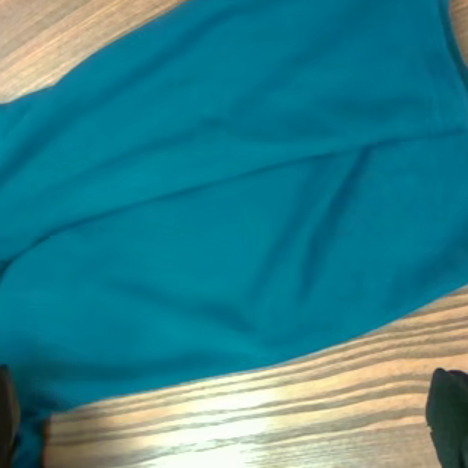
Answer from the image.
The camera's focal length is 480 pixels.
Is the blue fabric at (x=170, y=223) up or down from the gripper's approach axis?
Down.
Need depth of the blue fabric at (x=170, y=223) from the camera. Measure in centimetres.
41 cm.
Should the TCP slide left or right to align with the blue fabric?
Left.
